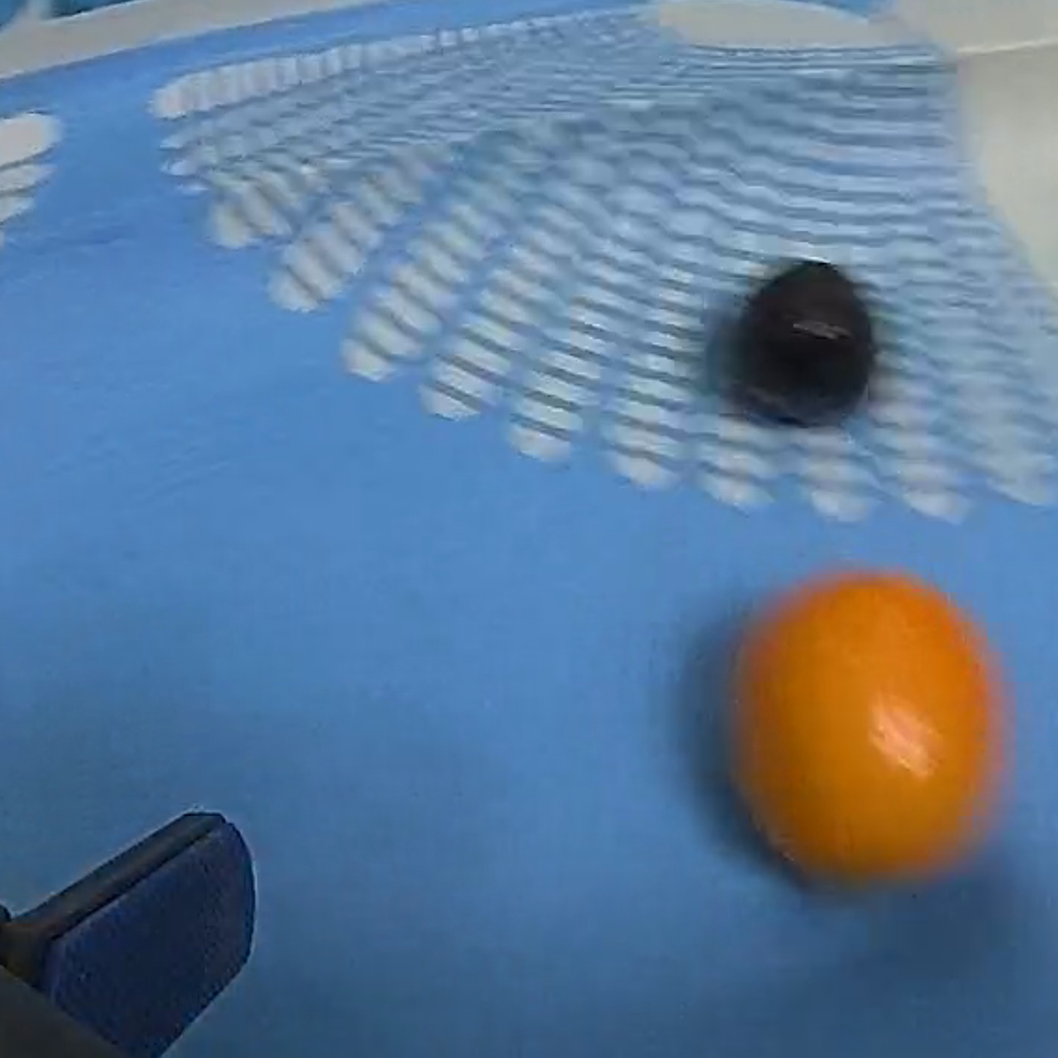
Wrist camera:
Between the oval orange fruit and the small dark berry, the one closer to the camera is the oval orange fruit.
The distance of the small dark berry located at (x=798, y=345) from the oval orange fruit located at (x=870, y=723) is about 2.6 inches.
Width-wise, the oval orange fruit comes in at 1.4 inches.
